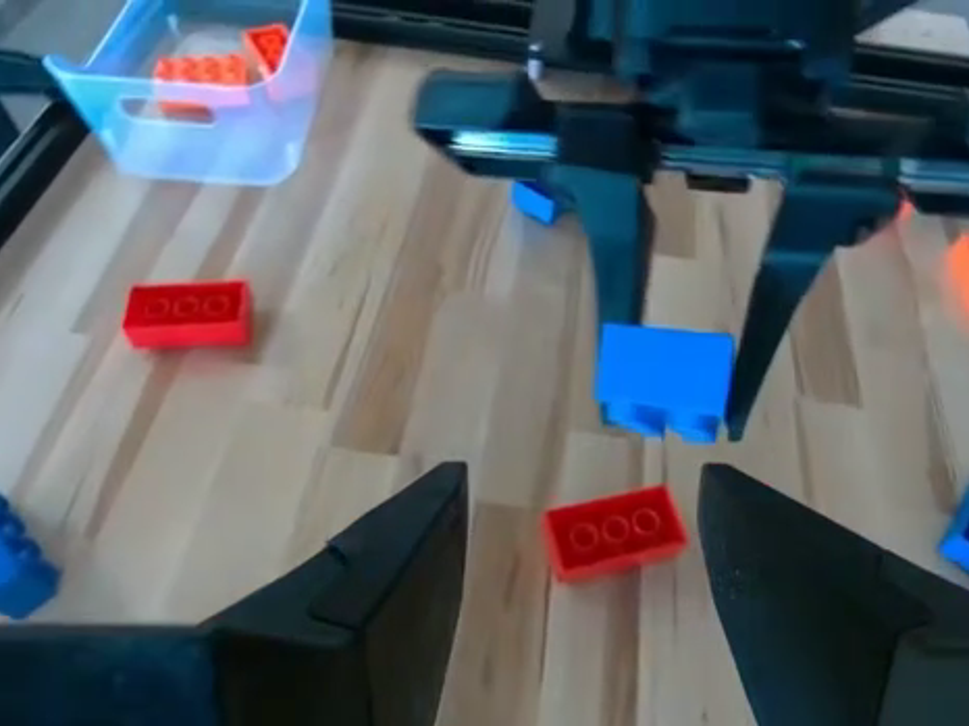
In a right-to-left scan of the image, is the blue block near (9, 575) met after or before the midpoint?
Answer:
after
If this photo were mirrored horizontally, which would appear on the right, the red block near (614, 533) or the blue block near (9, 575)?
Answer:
the blue block
